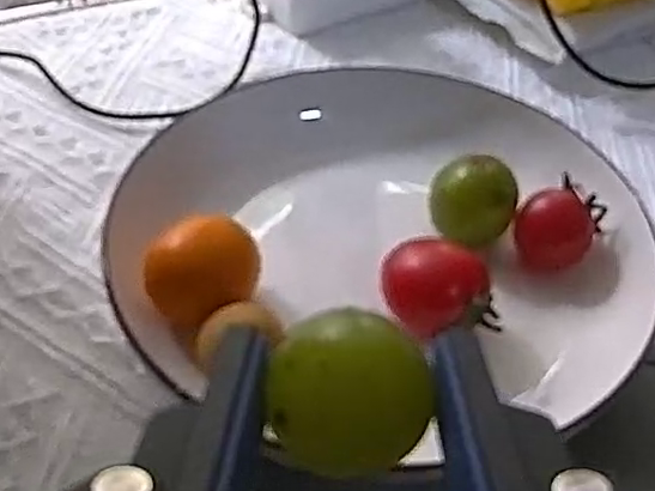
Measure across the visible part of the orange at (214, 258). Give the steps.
Physical size ≈ 3.4 cm
Endpoints: (150, 297), (251, 237)
Size in the image = sqrt((251 - 150)^2 + (297 - 237)^2) = 117 px
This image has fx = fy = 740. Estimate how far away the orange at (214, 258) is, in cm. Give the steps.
Depth = focal length * physical size / size in the image = 740 * 3.4 / 117 = 21.5 cm
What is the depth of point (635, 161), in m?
0.306
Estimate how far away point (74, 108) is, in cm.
30.9
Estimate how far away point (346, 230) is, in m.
0.257
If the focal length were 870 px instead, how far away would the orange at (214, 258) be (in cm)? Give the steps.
Depth = focal length * physical size / size in the image = 870 * 3.4 / 117 = 25.3 cm
